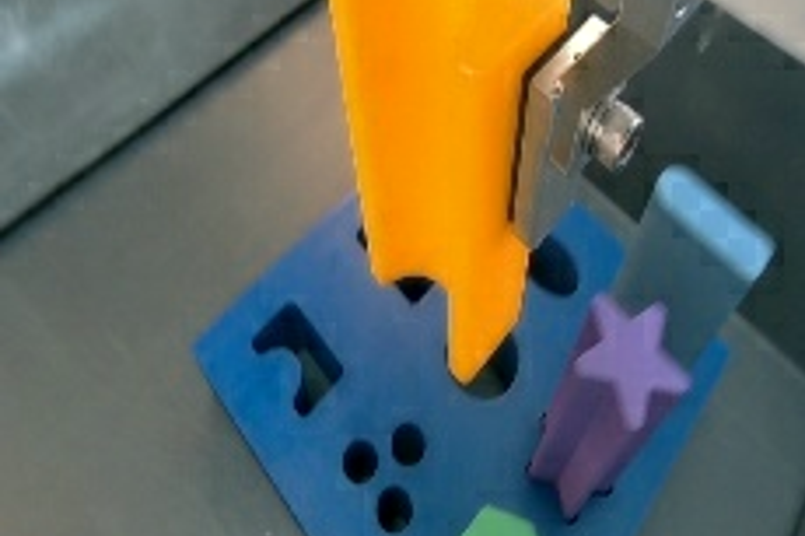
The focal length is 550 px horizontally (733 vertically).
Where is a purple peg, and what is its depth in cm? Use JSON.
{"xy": [621, 383], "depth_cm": 20.7}
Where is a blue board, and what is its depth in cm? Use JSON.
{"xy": [383, 527], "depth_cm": 30.2}
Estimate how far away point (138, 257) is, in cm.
39.5
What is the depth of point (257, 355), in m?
0.313
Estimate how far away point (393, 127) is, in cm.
14.6
